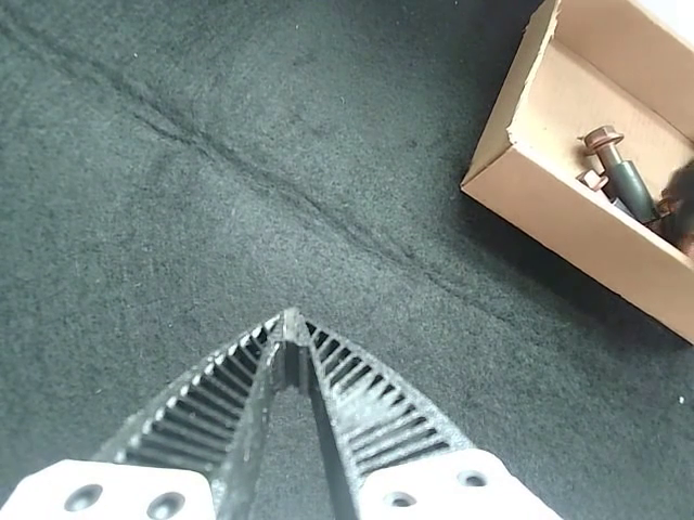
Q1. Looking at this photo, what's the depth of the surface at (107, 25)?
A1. 0.185 meters

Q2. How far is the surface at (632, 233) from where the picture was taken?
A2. 0.195 meters

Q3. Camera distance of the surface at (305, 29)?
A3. 0.219 meters

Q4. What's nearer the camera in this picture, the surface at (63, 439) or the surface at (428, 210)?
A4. The surface at (63, 439)

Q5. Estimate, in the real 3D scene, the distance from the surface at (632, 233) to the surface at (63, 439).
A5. 0.209 meters

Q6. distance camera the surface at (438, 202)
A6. 0.212 meters

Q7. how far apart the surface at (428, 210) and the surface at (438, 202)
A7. 0.007 meters

